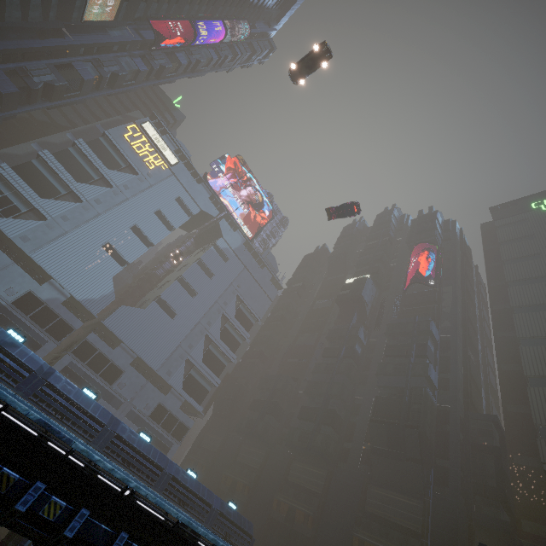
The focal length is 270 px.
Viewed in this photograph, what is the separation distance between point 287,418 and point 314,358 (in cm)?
1306

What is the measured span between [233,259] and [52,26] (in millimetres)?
46969

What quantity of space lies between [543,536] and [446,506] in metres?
7.65

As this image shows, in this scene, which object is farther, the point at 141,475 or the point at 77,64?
the point at 77,64

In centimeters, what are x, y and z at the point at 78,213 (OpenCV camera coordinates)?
(-3126, -955, 4397)

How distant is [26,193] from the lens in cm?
3978

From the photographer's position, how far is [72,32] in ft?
137

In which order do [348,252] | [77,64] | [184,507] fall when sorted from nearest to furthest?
[184,507] < [77,64] < [348,252]

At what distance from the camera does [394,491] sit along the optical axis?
31203 mm

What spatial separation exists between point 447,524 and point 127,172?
221 feet

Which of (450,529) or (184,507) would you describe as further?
(450,529)

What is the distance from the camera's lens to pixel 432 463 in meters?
31.0

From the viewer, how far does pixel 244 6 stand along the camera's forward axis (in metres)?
69.0

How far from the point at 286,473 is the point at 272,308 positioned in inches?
1571

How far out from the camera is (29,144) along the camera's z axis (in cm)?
4381

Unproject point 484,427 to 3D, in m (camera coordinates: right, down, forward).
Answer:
(26.18, 19.20, 33.84)

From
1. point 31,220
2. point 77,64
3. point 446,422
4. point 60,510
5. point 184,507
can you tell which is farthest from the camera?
point 77,64

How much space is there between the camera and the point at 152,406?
149 feet

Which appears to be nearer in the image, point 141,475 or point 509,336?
point 141,475

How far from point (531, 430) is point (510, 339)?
1352 centimetres

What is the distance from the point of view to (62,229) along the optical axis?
4194 cm

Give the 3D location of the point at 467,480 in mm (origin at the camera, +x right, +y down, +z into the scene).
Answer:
(21835, 23268, 30578)

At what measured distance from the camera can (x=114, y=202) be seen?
48.3 m
